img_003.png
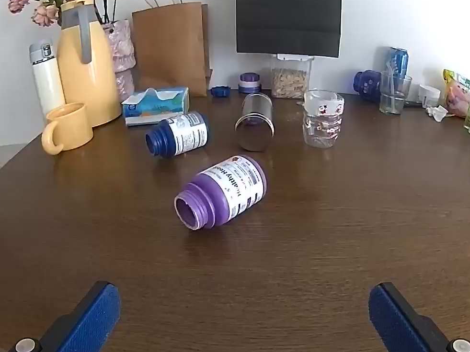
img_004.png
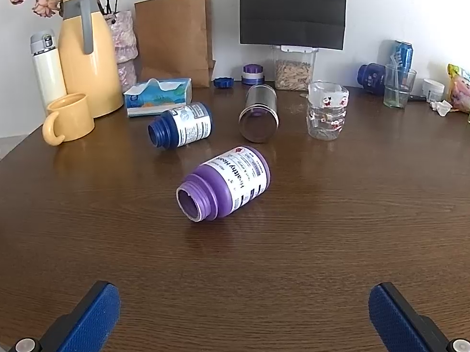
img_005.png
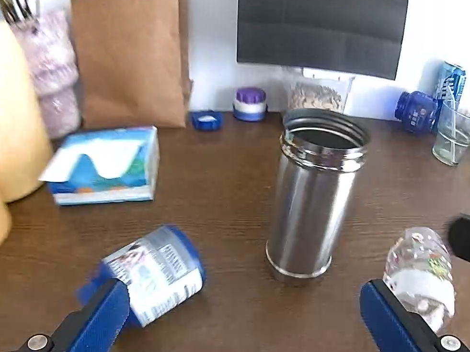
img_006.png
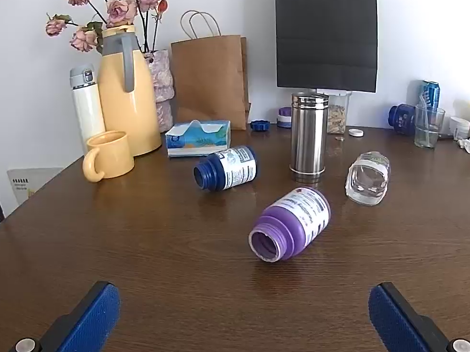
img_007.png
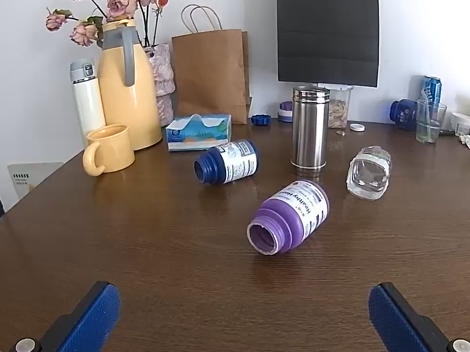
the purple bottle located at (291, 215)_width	2.4 in
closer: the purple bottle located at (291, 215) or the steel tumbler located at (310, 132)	the purple bottle
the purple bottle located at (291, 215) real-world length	4.2 in
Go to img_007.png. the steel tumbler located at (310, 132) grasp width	2.3 in
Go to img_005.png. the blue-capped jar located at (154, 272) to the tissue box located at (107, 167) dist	5.6 in
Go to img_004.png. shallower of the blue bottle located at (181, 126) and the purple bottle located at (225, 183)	the purple bottle
